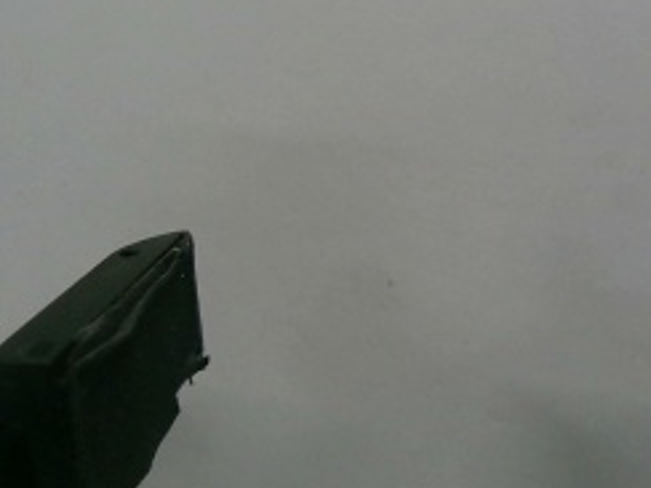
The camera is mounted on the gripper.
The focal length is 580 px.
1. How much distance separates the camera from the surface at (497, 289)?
13.7cm.
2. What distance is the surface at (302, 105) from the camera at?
17.2cm.
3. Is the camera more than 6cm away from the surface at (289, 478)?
Yes.
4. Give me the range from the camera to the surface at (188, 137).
16.7cm.
